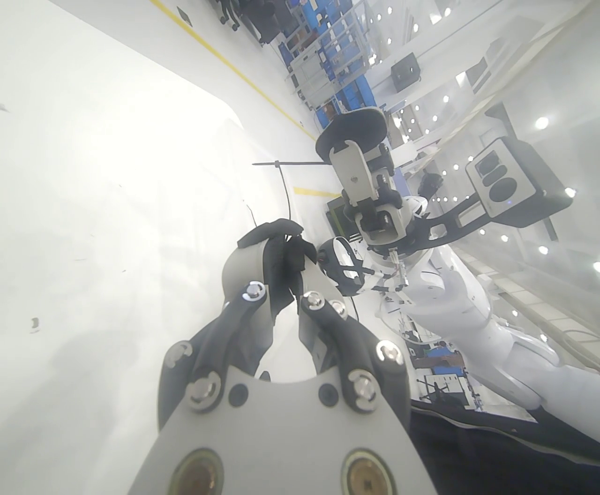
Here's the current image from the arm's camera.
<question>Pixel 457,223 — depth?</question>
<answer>Approximately 8.5 in.</answer>
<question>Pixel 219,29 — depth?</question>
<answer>Approximately 94.4 in.</answer>
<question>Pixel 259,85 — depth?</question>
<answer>Approximately 112.5 in.</answer>
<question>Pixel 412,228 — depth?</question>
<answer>Approximately 9.3 in.</answer>
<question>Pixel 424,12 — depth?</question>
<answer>Approximately 205.3 in.</answer>
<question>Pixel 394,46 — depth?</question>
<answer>Approximately 220.8 in.</answer>
